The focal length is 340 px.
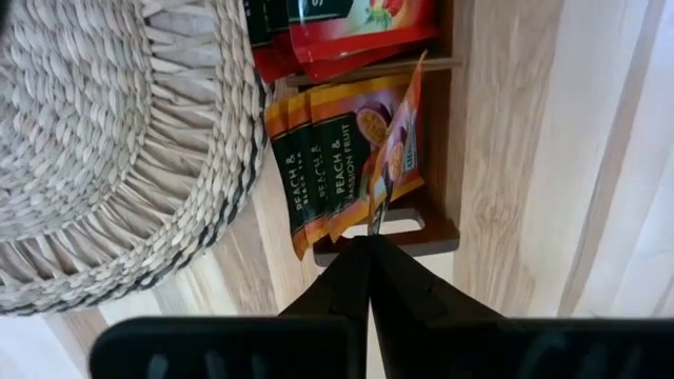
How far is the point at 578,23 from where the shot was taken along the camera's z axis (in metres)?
0.177

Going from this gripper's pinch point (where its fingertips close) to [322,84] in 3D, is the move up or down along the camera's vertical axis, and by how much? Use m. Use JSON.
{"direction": "up", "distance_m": 0.060}

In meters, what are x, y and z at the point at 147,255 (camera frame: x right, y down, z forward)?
(-0.128, 0.042, 0.227)

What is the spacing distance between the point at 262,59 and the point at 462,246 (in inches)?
7.43

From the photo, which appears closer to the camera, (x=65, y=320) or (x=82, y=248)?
(x=82, y=248)

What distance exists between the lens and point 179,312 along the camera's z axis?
0.256m

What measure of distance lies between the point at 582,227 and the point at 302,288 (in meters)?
0.204

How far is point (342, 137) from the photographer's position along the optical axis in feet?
0.455

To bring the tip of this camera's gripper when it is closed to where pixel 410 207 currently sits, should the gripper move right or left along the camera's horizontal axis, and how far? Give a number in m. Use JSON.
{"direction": "right", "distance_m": 0.027}

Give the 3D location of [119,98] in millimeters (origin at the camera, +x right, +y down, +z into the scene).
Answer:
(-117, -50, 180)

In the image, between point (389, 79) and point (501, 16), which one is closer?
point (389, 79)

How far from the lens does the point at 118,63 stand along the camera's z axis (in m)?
0.171

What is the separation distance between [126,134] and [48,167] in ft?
0.173

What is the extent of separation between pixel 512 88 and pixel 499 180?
0.188ft

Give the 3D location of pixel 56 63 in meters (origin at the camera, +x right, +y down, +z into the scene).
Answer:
(-0.142, -0.065, 0.169)

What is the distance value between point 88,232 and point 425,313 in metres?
0.235

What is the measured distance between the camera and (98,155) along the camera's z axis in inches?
7.57

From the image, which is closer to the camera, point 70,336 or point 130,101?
point 130,101

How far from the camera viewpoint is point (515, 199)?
0.225 metres

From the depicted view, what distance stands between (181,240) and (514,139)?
21.9 cm

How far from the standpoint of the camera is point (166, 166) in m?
0.199

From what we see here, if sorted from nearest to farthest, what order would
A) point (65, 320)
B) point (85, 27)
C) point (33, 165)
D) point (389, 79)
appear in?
point (389, 79), point (85, 27), point (33, 165), point (65, 320)

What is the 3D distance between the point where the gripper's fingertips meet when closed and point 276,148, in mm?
52

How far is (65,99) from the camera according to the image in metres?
0.178

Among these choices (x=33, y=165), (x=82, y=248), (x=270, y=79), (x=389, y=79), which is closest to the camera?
(x=270, y=79)

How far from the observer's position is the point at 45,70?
0.171 metres

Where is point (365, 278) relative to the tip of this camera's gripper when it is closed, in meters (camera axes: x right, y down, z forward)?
(-0.004, 0.000, -0.034)
